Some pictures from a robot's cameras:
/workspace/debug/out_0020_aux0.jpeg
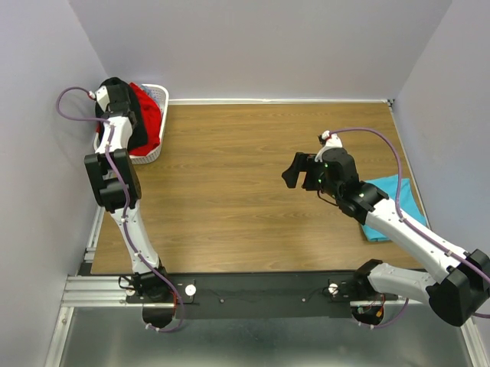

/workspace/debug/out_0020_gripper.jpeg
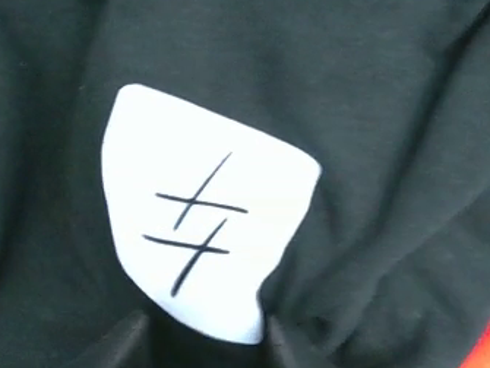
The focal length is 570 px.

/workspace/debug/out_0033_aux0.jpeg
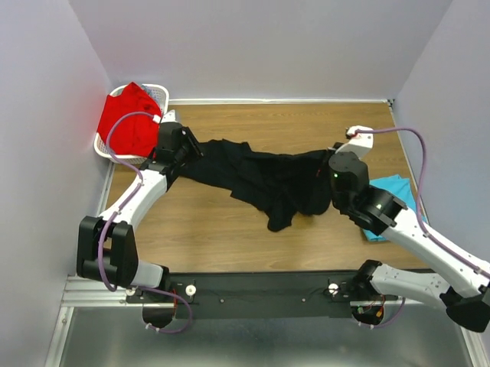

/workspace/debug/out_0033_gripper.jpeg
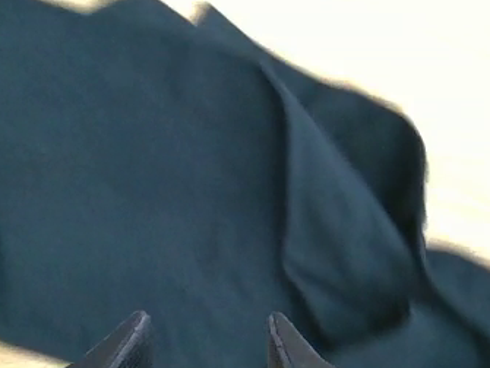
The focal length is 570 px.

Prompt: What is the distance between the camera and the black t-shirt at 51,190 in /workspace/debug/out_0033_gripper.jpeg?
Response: 27.6 cm

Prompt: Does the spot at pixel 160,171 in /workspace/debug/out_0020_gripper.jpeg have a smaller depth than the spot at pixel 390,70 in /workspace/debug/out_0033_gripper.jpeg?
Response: yes

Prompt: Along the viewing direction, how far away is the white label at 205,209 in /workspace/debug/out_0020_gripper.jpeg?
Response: 11.8 cm

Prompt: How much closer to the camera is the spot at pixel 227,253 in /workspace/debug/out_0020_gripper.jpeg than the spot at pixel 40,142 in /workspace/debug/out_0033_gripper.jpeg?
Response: 15.8 cm

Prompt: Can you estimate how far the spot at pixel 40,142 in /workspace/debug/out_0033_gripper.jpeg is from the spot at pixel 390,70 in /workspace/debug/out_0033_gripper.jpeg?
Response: 23.2 cm

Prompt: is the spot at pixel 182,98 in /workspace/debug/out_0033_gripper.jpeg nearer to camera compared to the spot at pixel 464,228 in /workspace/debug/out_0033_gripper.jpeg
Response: yes

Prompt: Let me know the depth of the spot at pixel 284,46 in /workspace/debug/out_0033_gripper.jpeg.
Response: 35.4 cm

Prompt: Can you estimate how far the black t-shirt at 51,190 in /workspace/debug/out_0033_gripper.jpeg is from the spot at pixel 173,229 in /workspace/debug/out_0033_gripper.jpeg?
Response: 6.5 cm

